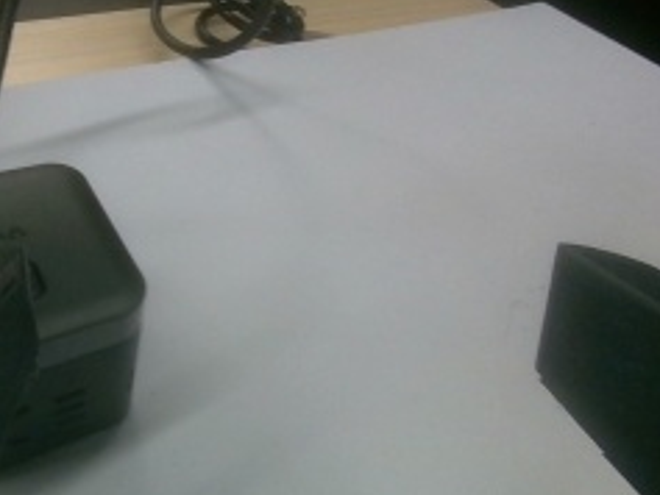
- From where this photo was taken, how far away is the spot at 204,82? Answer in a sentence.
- It's 325 millimeters away.
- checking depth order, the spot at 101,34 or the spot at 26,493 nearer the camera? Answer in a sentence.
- The closer one is the spot at 26,493.
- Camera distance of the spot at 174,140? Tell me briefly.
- Estimated at 281 millimeters.
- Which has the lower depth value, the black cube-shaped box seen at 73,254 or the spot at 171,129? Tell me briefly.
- The black cube-shaped box seen at 73,254, I think.
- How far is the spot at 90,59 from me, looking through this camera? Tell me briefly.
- Around 347 millimeters.
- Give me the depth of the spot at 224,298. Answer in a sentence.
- I'd say 223 millimeters.
